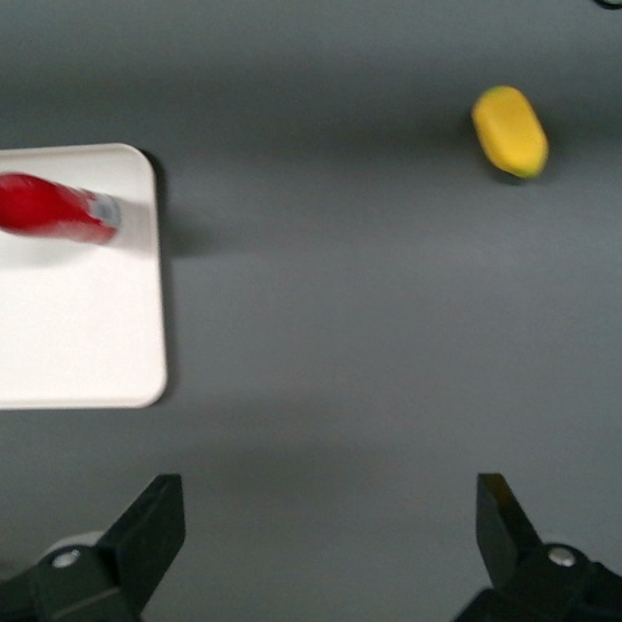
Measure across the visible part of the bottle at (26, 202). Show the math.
Actual size ~ 4.8 cm
Edge pixels: (23, 235), (30, 176)
Size in the image = sqrt((30 - 23)**2 + (235 - 176)**2) = 59 px
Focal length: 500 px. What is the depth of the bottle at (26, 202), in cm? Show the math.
Depth = focal length * actual size / size in the image = 500 * 4.8 / 59 = 40.7 cm
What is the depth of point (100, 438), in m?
0.523
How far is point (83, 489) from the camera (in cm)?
52.8
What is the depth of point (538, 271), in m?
0.493
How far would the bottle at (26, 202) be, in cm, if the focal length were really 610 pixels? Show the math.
Depth = focal length * actual size / size in the image = 610 * 4.8 / 59 = 49.6 cm
